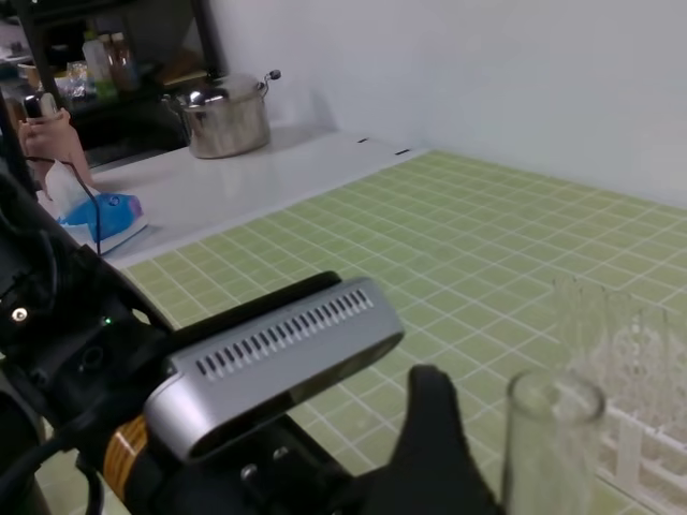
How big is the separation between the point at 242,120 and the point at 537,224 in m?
0.808

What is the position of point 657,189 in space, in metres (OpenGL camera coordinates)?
(0.442, 0.118, -0.895)

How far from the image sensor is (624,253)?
0.783 m

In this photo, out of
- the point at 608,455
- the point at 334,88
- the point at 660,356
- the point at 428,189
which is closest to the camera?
the point at 660,356

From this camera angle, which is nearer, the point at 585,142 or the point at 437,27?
the point at 585,142

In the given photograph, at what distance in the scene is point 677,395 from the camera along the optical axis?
0.433m

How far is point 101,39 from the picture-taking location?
190.0 centimetres

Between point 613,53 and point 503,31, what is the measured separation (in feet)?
0.640

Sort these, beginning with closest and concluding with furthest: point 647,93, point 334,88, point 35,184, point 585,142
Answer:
1. point 647,93
2. point 585,142
3. point 35,184
4. point 334,88

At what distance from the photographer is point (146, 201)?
50.40 inches

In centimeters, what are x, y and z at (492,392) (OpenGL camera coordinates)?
(14.4, -10.5, -59.2)

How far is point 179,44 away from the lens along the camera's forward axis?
77.34 inches

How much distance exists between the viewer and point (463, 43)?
1.092 meters

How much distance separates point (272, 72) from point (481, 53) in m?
0.627

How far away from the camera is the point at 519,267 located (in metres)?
0.790

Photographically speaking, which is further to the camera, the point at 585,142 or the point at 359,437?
the point at 585,142

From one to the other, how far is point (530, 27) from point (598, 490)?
0.721m

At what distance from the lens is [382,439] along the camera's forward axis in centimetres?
55.9

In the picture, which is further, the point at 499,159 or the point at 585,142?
the point at 499,159

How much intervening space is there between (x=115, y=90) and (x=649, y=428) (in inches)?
71.80

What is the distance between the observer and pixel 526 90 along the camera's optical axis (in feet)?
3.342

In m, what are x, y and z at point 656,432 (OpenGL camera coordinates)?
(0.213, -0.103, -0.432)

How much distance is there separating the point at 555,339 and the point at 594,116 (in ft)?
1.420
